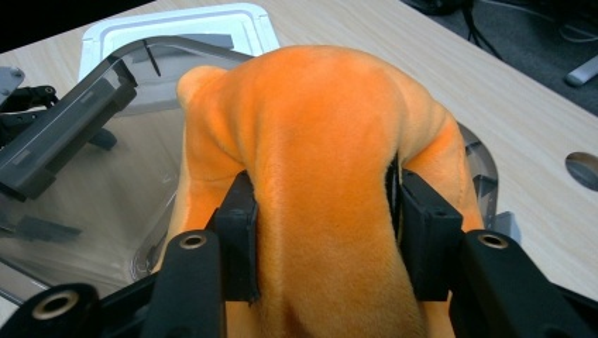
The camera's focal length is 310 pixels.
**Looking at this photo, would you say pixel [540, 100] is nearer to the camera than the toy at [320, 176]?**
no

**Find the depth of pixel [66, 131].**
About 18.5 cm.

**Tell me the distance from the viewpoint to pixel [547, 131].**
Roughly 34.1 cm.

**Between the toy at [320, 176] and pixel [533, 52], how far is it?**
Close to 182.0 cm.

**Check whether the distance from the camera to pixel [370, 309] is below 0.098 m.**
yes

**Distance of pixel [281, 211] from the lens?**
Looks like 7.9 cm.

